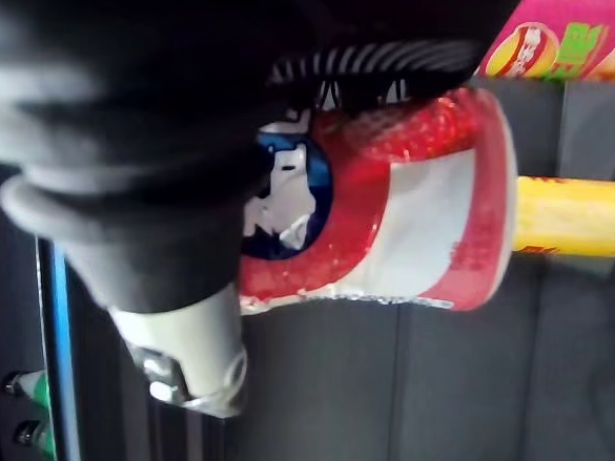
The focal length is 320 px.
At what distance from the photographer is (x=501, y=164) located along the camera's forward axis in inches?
3.34

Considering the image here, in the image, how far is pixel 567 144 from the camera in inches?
12.77

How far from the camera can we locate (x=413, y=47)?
6.8cm

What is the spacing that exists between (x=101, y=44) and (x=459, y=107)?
0.08 metres

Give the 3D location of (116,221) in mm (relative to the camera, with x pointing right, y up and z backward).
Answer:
(-30, 2, -50)

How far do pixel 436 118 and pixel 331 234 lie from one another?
0.134 ft

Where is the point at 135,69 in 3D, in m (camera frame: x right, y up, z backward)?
(-0.022, 0.020, -0.040)

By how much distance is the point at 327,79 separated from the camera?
0.07 m

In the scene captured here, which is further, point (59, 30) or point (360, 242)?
point (360, 242)

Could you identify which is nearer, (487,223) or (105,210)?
(105,210)

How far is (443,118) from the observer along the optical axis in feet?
0.28

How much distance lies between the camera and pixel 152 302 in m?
0.06

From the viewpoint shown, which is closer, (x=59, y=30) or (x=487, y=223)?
(x=59, y=30)

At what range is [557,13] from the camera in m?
0.19

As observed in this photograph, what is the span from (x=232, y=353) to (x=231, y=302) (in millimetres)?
14

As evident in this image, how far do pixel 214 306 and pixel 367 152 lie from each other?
0.179 ft

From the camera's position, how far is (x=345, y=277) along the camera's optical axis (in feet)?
0.30

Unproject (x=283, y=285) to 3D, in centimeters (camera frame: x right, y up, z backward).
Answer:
(-0.7, -1.5, -9.0)

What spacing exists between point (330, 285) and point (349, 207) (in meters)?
0.02

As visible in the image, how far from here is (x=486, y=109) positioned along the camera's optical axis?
0.09 metres

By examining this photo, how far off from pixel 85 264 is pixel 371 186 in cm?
6.7
